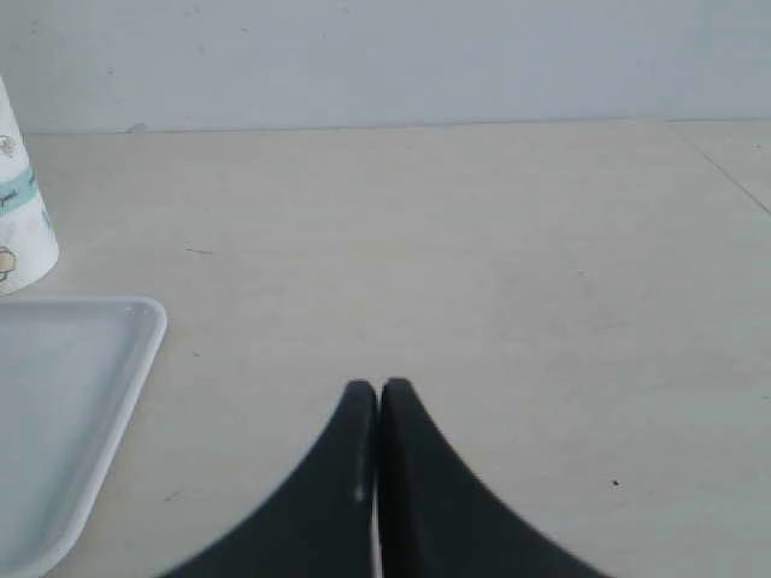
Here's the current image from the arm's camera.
The distance between the camera and the white glossy rectangular tray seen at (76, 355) comes out to 14.2 in.
The side offset from the fingertips to the white glossy rectangular tray works out to 7.2 in left.
